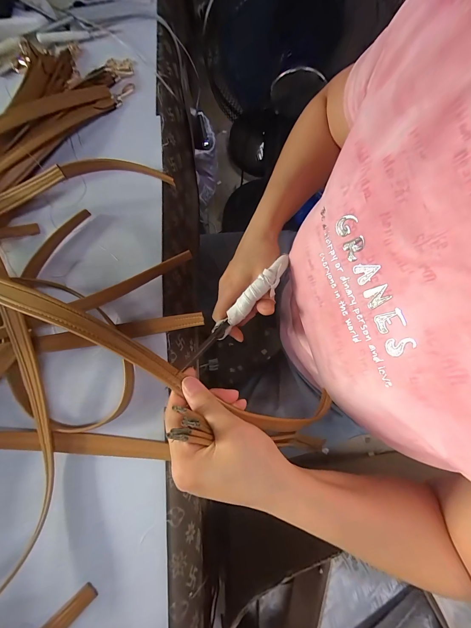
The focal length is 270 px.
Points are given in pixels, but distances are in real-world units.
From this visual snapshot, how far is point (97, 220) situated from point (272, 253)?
266mm

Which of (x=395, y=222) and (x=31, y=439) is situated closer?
(x=395, y=222)

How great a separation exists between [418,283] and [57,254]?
431mm

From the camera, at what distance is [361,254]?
222mm

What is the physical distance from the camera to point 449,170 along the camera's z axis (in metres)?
0.171

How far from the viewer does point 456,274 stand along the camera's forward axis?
0.168 metres

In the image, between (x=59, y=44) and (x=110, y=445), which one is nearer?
(x=110, y=445)

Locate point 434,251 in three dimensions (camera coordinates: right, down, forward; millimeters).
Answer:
(129, -41, 177)

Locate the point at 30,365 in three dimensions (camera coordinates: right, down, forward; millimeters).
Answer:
(-247, 62, 328)

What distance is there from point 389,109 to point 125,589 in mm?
526

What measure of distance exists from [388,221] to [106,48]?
23.14 inches

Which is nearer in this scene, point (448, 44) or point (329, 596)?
point (448, 44)

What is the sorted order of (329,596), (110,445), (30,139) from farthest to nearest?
(329,596) → (30,139) → (110,445)

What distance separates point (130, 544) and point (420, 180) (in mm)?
456

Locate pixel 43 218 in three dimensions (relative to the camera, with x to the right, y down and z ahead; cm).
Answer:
(-28.5, -14.2, 40.3)

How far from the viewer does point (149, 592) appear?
30.4 centimetres

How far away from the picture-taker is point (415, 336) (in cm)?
19.5

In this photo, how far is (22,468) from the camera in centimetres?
34.4

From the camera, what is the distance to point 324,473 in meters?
0.261

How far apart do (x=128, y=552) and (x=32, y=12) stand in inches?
32.31

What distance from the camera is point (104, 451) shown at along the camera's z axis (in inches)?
13.18

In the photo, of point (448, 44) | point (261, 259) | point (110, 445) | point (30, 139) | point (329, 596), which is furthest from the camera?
point (329, 596)

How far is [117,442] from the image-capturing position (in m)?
0.336
